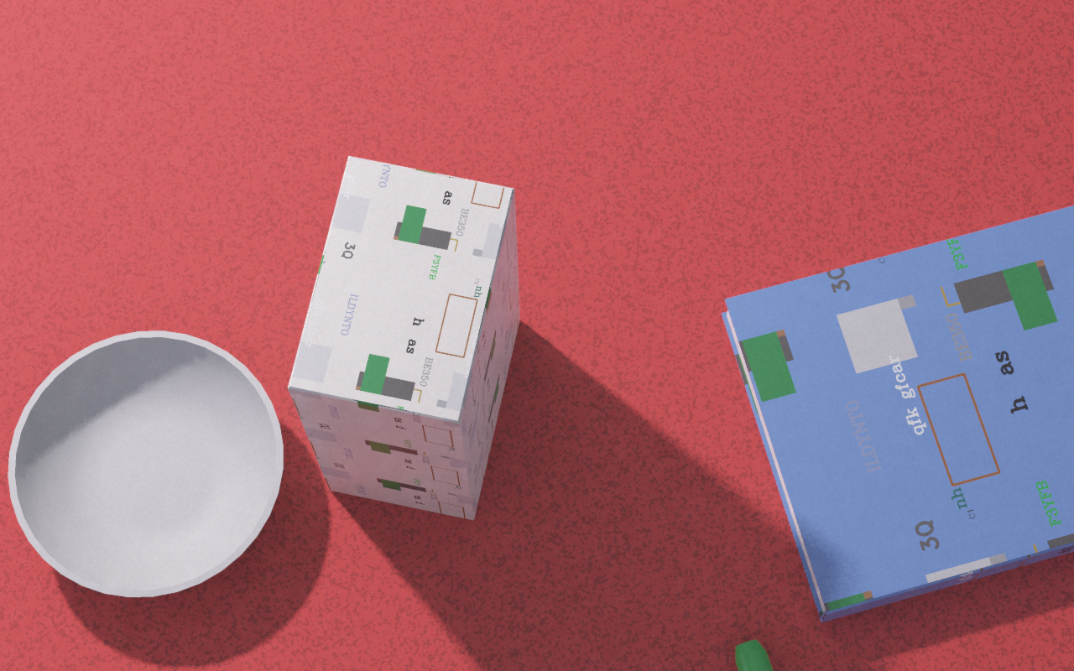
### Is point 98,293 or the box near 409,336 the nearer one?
The box near 409,336.

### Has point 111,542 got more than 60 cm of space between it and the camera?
Yes.

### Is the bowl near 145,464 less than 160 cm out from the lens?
Yes.

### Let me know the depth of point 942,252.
About 95.4 cm.

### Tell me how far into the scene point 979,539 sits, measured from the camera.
About 91.2 cm.

